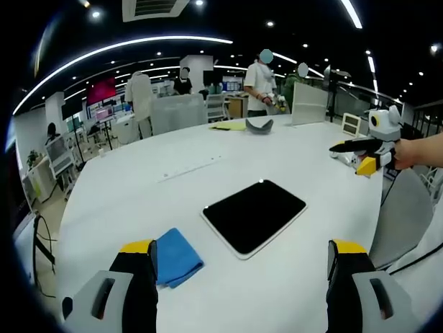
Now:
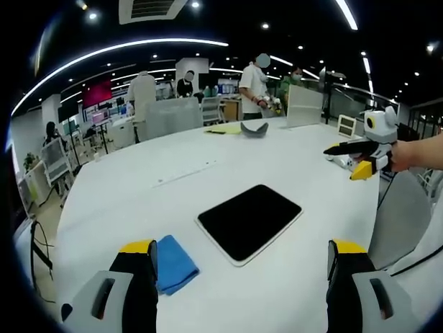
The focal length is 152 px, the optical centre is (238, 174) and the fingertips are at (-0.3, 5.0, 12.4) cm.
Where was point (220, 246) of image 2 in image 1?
[225, 239]
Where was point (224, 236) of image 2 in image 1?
[229, 230]
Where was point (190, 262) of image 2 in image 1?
[194, 255]
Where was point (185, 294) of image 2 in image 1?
[188, 288]
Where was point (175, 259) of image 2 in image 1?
[179, 252]
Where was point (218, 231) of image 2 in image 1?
[223, 224]
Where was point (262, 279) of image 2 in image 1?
[266, 273]
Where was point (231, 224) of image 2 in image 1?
[236, 218]
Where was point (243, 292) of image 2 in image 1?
[247, 286]
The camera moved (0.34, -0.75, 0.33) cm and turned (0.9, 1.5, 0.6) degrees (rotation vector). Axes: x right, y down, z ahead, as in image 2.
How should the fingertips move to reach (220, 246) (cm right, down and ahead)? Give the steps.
Match in image 1: (225, 239)
Lens distortion: small
Without the rotation = (225, 239) rotated by (-0.9, -1.5, -0.6) degrees = (222, 242)
Parallax in y = 242 - 246 = -4 px, too small to triangulate
Depth by eye ≈ 27.9 cm
Right of the camera ≈ -3.6 cm
Down from the camera ≈ 14.1 cm
Offset = (right, down, depth) - fingertips = (-3.6, 14.1, 27.9) - (-0.3, 5.0, 12.4) = (-3.3, 9.1, 15.5) cm
Between the fingers? no
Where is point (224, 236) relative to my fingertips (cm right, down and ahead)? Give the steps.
Match in image 1: (229, 230)
Lens distortion: small
Without the rotation = (229, 230) rotated by (-0.9, -1.5, -0.6) degrees = (226, 233)
Parallax in y = 233 - 236 = -3 px, too small to triangulate
Depth by eye ≈ 29.9 cm
Right of the camera ≈ -2.8 cm
Down from the camera ≈ 12.9 cm
Offset = (right, down, depth) - fingertips = (-2.8, 12.9, 29.9) - (-0.3, 5.0, 12.4) = (-2.5, 7.9, 17.5) cm
Between the fingers? no
